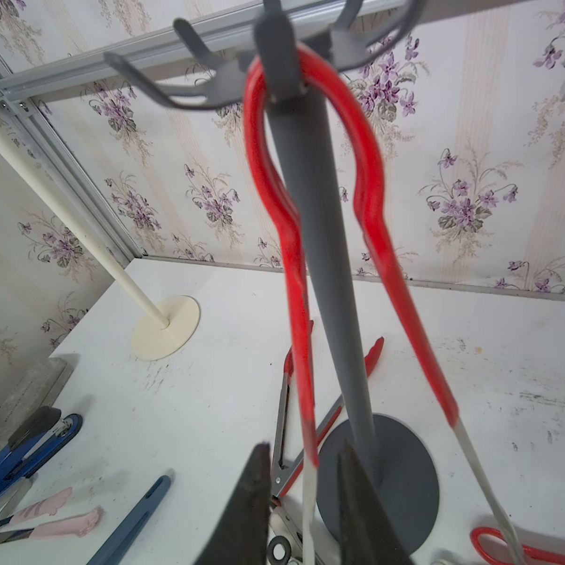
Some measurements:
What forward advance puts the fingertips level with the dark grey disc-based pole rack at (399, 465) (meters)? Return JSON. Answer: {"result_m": 0.179}
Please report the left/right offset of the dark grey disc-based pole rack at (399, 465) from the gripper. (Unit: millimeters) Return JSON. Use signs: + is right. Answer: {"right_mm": 113}
